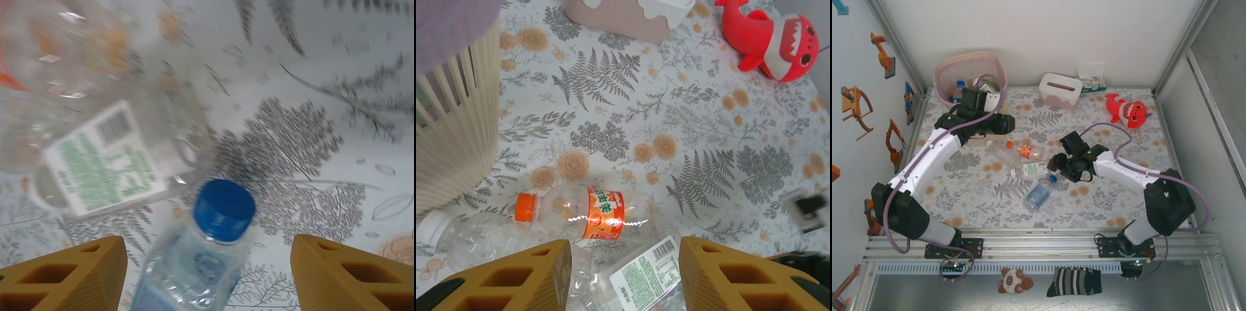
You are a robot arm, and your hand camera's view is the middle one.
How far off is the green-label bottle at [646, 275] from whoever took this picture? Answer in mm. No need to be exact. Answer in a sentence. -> In camera coordinates, the green-label bottle at [646, 275] has a depth of 293 millimetres.
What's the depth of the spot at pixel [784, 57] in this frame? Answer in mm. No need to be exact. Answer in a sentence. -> The photo places the spot at pixel [784, 57] at a depth of 478 millimetres.
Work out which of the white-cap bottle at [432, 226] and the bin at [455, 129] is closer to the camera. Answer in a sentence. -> Measured from the camera, the closer of the white-cap bottle at [432, 226] and the bin at [455, 129] is the bin.
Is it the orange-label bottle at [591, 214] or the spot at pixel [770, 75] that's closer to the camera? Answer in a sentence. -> Measured from the camera, the closer of the orange-label bottle at [591, 214] and the spot at pixel [770, 75] is the orange-label bottle at [591, 214].
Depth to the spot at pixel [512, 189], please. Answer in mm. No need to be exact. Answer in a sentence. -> The depth of the spot at pixel [512, 189] is 304 millimetres.
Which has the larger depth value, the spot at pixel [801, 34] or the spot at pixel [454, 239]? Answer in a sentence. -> Between the spot at pixel [801, 34] and the spot at pixel [454, 239], the more distant from the lens is the spot at pixel [801, 34].
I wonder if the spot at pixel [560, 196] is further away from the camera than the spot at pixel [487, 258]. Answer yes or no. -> yes
